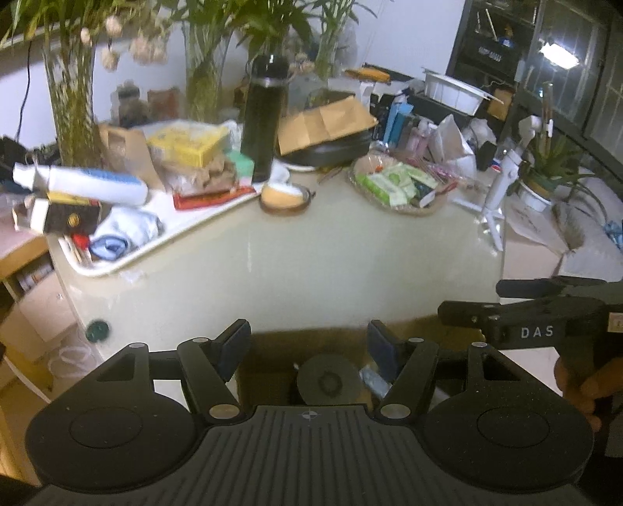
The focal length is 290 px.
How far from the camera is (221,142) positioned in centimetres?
42.2

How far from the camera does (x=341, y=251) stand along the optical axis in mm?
429

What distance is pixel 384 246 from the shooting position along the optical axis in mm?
457

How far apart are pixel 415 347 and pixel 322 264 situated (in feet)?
0.998

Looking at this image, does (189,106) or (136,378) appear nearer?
(136,378)

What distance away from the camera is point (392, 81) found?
956 mm

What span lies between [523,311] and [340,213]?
1.287 feet

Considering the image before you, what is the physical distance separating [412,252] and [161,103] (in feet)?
2.560

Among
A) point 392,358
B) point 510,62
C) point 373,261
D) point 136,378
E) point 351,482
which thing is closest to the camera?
point 351,482

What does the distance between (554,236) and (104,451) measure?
1708 mm

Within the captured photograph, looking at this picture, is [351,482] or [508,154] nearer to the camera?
[351,482]

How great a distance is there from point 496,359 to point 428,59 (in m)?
1.555

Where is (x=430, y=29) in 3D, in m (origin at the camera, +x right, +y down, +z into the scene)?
(0.600, -1.134, 0.995)

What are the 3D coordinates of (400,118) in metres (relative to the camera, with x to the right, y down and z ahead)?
(0.263, -0.407, 0.735)

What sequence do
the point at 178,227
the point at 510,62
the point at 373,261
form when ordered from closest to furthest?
1. the point at 178,227
2. the point at 373,261
3. the point at 510,62

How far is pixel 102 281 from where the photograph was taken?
29.6cm

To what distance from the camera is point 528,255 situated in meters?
1.072

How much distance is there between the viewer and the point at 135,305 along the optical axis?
28.8 centimetres

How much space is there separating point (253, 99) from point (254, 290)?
31.4cm

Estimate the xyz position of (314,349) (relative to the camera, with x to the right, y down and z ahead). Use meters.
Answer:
(0.004, 0.077, 0.241)

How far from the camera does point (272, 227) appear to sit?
17.33 inches

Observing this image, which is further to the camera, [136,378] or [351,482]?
[136,378]

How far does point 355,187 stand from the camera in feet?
1.930
